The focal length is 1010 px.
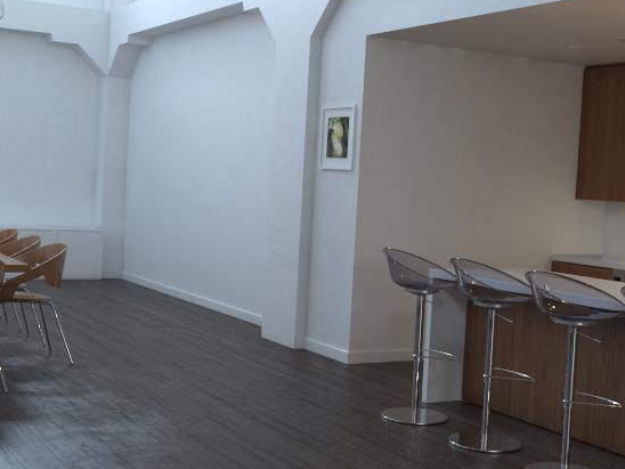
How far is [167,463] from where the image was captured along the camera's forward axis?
4857 millimetres

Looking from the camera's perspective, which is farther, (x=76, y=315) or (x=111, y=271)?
(x=111, y=271)

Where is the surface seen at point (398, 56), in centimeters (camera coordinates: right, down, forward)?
(66, -137, 778)

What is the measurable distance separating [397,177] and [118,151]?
232 inches

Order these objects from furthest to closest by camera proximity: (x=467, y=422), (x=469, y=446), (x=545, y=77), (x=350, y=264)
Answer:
(x=545, y=77) > (x=350, y=264) > (x=467, y=422) > (x=469, y=446)

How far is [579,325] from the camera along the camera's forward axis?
4.84m

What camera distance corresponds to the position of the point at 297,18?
8372 millimetres

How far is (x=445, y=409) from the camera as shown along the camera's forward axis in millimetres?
6352

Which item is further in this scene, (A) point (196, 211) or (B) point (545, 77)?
(A) point (196, 211)

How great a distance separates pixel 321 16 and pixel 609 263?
3.04 meters

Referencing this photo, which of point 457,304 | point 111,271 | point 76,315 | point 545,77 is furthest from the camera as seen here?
point 111,271

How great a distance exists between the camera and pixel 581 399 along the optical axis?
224 inches

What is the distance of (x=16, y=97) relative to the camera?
12459 millimetres

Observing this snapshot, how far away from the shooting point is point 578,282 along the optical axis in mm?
4701

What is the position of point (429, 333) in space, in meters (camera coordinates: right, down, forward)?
(0.75, 0.64, 6.48)

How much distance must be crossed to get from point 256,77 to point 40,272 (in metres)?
3.50

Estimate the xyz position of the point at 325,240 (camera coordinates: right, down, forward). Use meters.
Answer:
(0.11, 0.04, 8.09)

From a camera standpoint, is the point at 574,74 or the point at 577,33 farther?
the point at 574,74

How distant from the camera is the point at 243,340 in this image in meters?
8.58

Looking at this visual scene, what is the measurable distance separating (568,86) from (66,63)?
6.73 meters

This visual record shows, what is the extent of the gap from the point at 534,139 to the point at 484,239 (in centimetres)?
97

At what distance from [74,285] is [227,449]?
713 centimetres

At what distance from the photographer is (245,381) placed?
22.6ft
